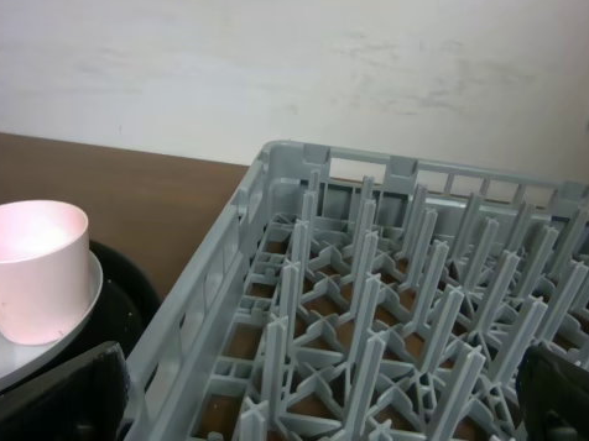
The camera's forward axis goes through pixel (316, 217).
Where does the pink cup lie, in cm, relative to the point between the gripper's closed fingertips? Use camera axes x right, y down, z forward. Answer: (-21.4, -1.5, 19.2)
